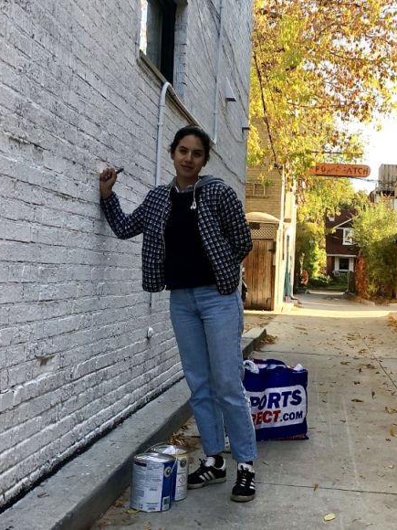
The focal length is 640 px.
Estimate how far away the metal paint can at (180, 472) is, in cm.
330.1
